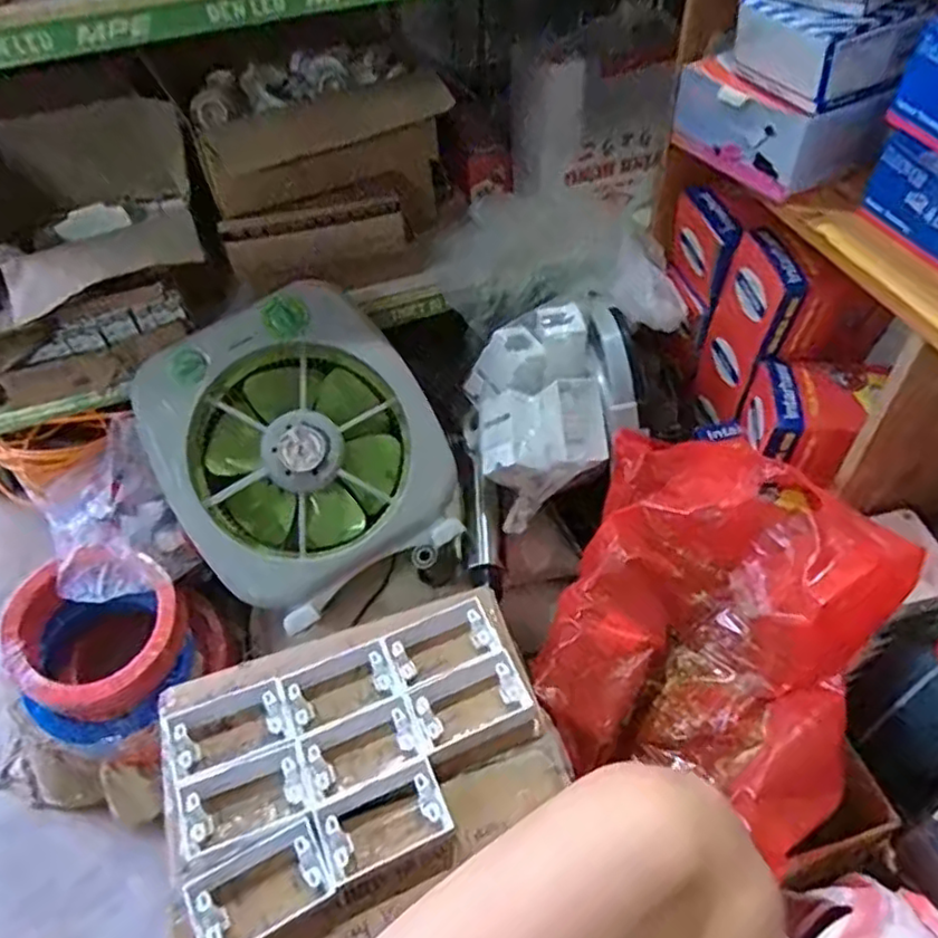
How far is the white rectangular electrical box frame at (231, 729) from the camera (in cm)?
76.7
